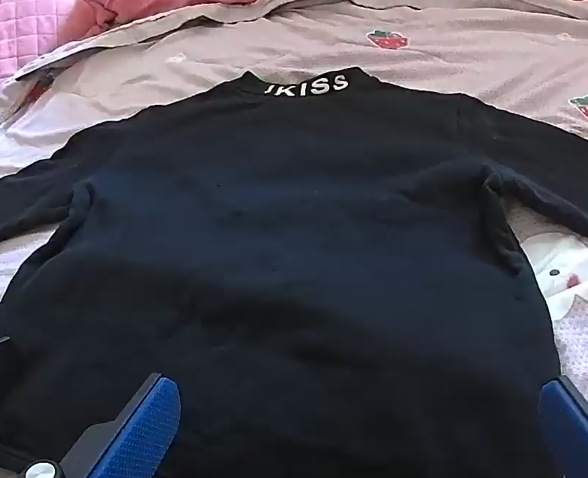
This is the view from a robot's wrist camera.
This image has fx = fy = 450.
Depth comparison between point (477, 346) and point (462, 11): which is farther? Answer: Point (462, 11).
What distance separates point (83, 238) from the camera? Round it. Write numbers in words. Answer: Thirty-seven centimetres.
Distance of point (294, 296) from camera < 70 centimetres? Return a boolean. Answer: True
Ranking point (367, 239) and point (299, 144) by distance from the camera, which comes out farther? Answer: Point (299, 144).
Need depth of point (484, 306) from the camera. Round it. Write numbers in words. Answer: Twenty-six centimetres.
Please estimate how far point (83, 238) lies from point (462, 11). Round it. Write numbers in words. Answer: Sixty centimetres.
